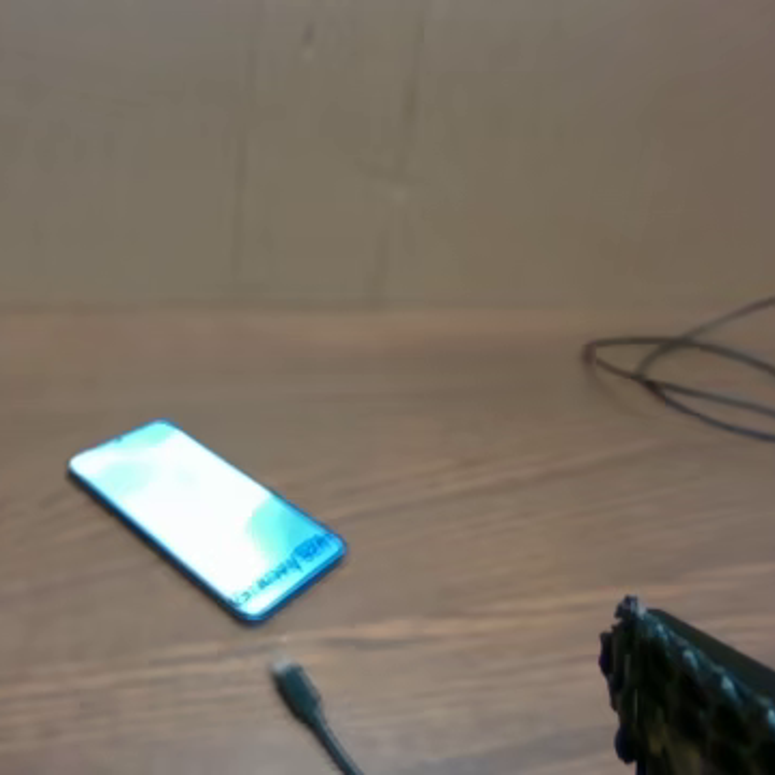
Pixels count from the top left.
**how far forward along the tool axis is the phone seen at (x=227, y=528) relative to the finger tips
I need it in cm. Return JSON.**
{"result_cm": 23.2}

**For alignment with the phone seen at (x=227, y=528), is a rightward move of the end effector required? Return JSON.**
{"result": false}

